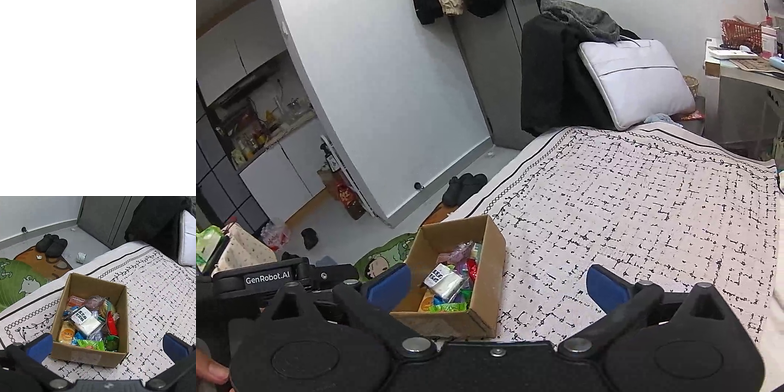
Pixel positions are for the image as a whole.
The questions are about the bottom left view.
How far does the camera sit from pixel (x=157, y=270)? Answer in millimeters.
Looks like 678 millimeters.
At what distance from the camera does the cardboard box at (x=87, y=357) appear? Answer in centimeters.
It's about 32.5 centimeters away.
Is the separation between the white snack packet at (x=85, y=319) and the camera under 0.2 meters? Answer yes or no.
no
